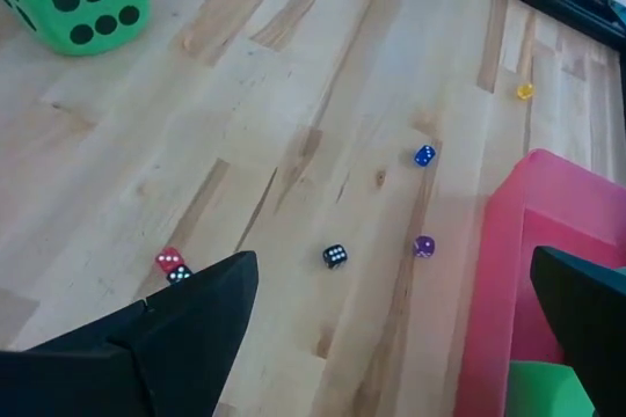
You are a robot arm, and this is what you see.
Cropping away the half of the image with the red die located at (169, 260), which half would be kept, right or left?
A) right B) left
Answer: A)
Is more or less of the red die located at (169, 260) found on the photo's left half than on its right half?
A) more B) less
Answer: A)
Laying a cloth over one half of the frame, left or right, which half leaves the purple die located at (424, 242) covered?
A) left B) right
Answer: B)
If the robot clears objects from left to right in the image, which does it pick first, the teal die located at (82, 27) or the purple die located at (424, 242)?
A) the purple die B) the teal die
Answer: B)
